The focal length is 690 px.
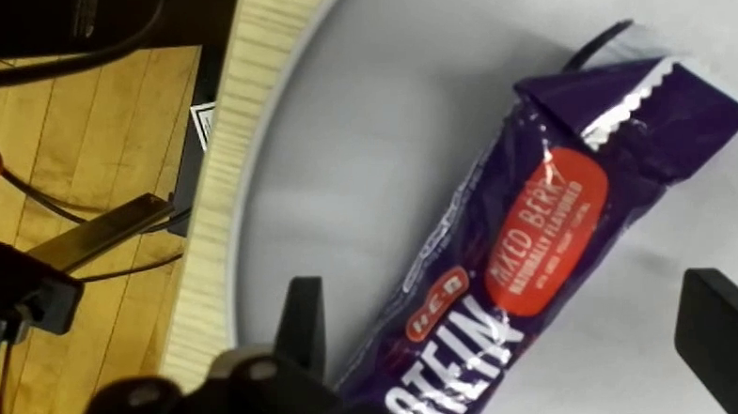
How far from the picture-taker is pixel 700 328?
0.501 feet

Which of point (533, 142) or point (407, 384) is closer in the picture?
point (533, 142)

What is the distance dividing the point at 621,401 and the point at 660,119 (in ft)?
0.28

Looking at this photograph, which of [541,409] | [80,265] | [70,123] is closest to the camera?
[541,409]

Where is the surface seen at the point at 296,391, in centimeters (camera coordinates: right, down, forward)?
(-1.2, 3.0, 11.0)

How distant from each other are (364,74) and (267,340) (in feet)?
0.26

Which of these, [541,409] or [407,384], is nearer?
[407,384]

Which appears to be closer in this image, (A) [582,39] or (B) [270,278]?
(A) [582,39]

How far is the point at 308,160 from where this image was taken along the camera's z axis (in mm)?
184

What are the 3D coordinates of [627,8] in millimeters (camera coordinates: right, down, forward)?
(61, -47, 165)

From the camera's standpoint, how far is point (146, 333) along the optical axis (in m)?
1.05

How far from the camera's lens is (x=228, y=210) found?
0.20 m

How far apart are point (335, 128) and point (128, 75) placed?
2.726 feet

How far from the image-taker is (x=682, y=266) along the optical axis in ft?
0.58

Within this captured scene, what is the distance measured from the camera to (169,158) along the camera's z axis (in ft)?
3.13

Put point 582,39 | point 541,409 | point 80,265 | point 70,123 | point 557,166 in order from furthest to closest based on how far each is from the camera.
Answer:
1. point 70,123
2. point 80,265
3. point 541,409
4. point 582,39
5. point 557,166

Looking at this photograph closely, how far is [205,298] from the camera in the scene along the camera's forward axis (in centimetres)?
20.1

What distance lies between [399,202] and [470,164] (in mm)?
21

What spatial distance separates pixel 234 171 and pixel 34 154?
89.9 centimetres

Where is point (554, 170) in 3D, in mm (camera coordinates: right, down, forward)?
(39, -8, 147)

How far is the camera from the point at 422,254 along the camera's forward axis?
17.8 cm

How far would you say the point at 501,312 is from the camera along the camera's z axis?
15.8cm

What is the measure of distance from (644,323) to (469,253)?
0.186 feet
